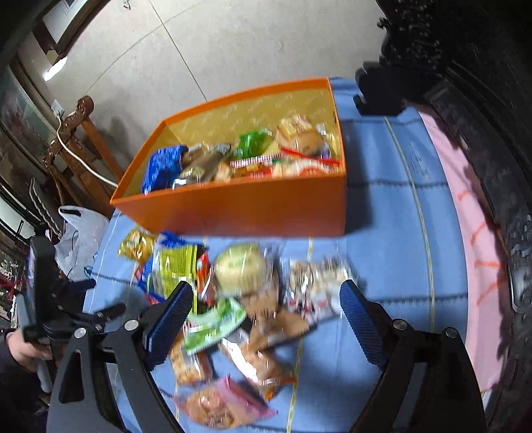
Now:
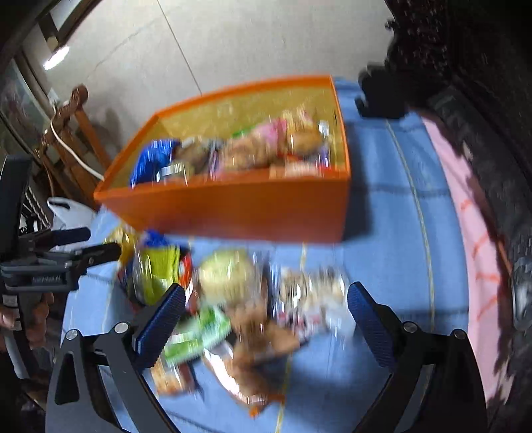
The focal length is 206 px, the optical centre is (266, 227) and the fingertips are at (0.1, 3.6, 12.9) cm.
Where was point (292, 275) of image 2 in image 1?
[300, 266]
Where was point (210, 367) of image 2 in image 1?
[227, 353]
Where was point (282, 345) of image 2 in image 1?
[293, 330]
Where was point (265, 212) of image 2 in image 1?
[273, 209]
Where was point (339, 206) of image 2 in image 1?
[339, 201]
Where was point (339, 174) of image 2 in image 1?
[338, 172]
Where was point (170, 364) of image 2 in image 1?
[190, 354]
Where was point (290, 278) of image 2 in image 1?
[298, 269]
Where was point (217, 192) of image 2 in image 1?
[229, 193]
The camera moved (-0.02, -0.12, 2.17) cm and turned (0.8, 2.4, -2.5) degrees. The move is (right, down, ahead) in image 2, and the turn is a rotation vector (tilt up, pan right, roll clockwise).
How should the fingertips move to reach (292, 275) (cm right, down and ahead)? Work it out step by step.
Match in image 1: (300, 266)
Lens distortion: small
Corrected for the turn = (300, 266) rotated by (-0.8, -2.4, 2.5) degrees = (289, 270)
Disparity in y = 270 − 275 = -5 px, too small to triangulate
Depth ≈ 19.9 cm
Right of the camera ≈ 2.5 cm
Down from the camera ≈ 4.8 cm
Offset = (right, down, depth) − fingertips = (2.5, 4.8, 19.9) − (0.1, 3.6, 12.9) = (2.4, 1.2, 7.0) cm
Between the fingers? no
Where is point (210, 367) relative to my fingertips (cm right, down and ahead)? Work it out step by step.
Match in image 1: (227, 353)
Lens distortion: too large to triangulate
Depth ≈ 17.0 cm
Right of the camera ≈ -5.8 cm
Down from the camera ≈ 14.3 cm
Offset = (right, down, depth) − fingertips = (-5.8, 14.3, 17.0) − (0.1, 3.6, 12.9) = (-5.9, 10.7, 4.1) cm
Between the fingers? no
